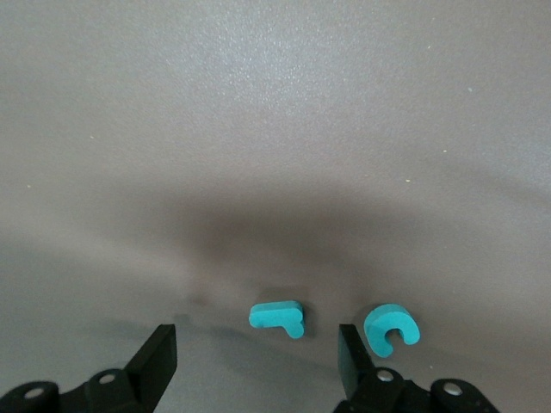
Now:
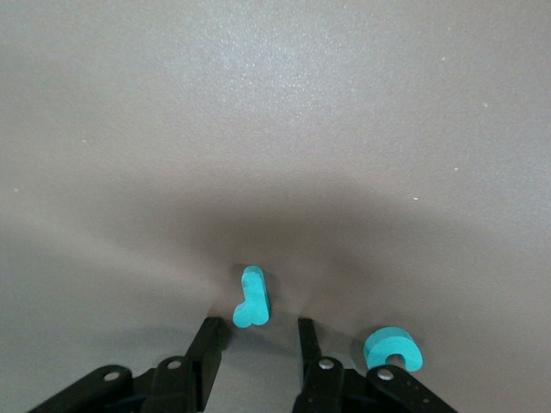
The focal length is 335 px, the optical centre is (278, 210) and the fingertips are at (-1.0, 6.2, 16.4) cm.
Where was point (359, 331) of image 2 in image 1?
[359, 309]
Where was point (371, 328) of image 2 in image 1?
[370, 305]
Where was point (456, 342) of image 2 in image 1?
[451, 315]
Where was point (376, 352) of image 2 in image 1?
[376, 327]
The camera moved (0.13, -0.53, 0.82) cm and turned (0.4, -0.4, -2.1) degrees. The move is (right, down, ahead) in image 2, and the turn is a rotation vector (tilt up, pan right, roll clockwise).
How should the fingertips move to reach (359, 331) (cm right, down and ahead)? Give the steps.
Match in image 1: (359, 309)
Lens distortion: small
Corrected for the turn = (359, 309) rotated by (-0.4, 0.4, 2.1) degrees = (358, 315)
Parallax in y = 315 − 331 = -16 px
Pixels from centre = 315 − 210 = 105 px
Depth = (focal length × move down − pixels from centre × move ahead) ÷ parallax = (335 × (-0.53) − 105 × 0.82) ÷ (-16) = (-177.55 − 86.1) ÷ (-16) = -263.65 ÷ (-16) = 16.5 cm
Right of the camera = (x − centre x) × depth ÷ focal length = (359 − 278) × 16.5 ÷ 335 = 4.0 cm
Down from the camera = (y − centre y) × depth ÷ focal length = (331 − 210) × 16.5 ÷ 335 = 6.0 cm
From the fingertips = (right, down, depth) − fingertips = (4.0, 6.0, 16.5) − (-1.0, 6.2, 16.4) = (5.0, -0.2, 0.1) cm
Between the fingers? no
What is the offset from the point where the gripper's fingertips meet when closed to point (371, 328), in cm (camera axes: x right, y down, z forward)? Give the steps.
Match in image 1: (370, 305)
Lens distortion: small
Corrected for the turn = (370, 305) rotated by (-0.4, 0.4, 2.1) degrees = (369, 311)
Parallax in y = 311 − 328 = -17 px
Pixels from centre = 311 − 210 = 101 px
Depth = (focal length × move down − pixels from centre × move ahead) ÷ parallax = (335 × (-0.53) − 101 × 0.82) ÷ (-17) = (-177.55 − 82.82) ÷ (-17) = -260.37 ÷ (-17) = 15.3 cm
Right of the camera = (x − centre x) × depth ÷ focal length = (371 − 278) × 15.3 ÷ 335 = 4.2 cm
Down from the camera = (y − centre y) × depth ÷ focal length = (328 − 210) × 15.3 ÷ 335 = 5.4 cm
From the fingertips = (right, down, depth) − fingertips = (4.2, 5.4, 15.3) − (-1.0, 6.2, 16.4) = (5.2, -0.8, -1.1) cm
Between the fingers? no
